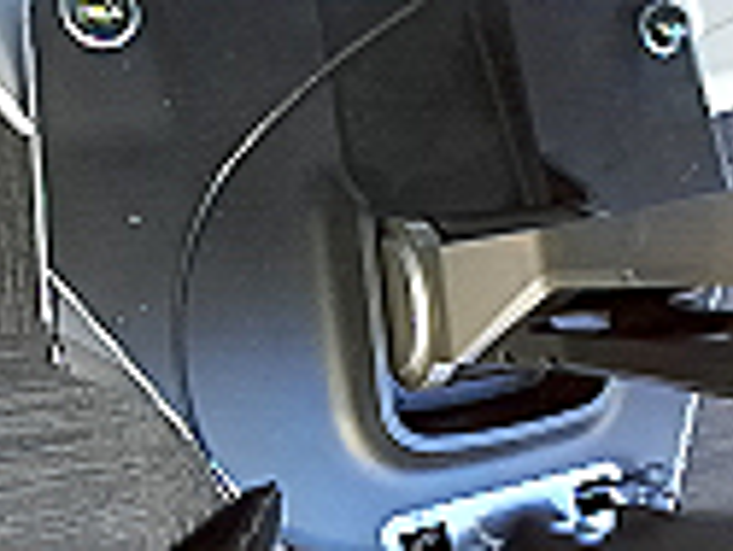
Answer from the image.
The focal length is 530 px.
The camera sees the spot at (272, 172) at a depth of 41 cm.
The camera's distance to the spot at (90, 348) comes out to 37 cm.
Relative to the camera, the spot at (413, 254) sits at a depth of 34 cm.
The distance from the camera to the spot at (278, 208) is 41 cm.
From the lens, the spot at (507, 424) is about 42 cm away.
